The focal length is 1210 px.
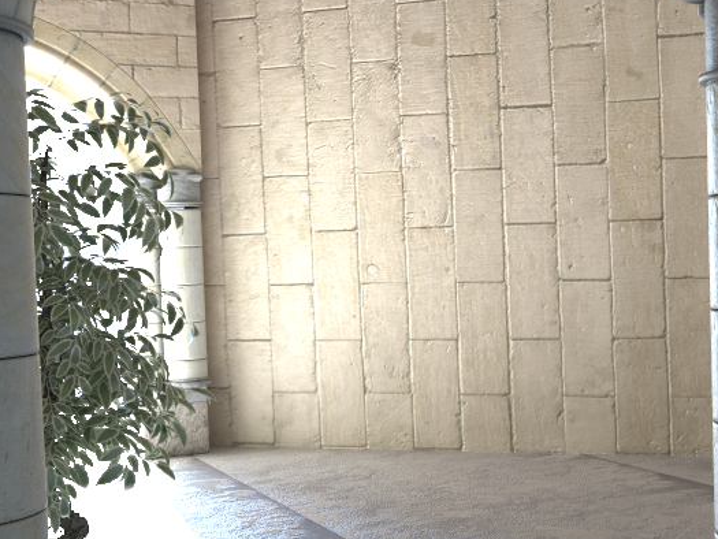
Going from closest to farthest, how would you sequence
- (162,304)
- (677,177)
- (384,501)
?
(384,501) < (677,177) < (162,304)

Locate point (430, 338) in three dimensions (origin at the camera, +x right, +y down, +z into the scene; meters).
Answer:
(0.43, 0.42, 7.33)

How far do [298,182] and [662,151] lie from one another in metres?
2.27

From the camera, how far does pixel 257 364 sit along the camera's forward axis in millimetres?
7790

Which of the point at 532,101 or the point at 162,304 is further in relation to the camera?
the point at 162,304

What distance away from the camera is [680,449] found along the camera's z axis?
676 cm

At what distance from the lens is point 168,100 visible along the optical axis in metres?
7.60

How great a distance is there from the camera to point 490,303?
7182 millimetres

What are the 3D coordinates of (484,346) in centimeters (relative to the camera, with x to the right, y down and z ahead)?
(75, 46, 720)

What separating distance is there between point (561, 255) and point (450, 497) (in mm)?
1799

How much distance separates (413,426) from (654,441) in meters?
1.48

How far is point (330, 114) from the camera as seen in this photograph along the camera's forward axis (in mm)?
7555

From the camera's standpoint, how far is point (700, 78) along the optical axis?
2.42 metres

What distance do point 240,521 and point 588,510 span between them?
1593 millimetres

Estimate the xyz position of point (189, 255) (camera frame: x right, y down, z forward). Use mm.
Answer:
(-1034, -85, 7602)

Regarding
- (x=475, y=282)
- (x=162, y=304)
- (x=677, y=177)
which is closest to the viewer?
(x=677, y=177)

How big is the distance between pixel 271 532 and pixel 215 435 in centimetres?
267

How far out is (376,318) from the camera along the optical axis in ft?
24.5

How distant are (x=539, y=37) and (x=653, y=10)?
67 centimetres

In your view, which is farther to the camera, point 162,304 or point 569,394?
point 162,304

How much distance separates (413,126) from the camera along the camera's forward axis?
7348 millimetres

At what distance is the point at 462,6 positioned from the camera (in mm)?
7210

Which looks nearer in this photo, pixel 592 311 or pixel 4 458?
pixel 4 458
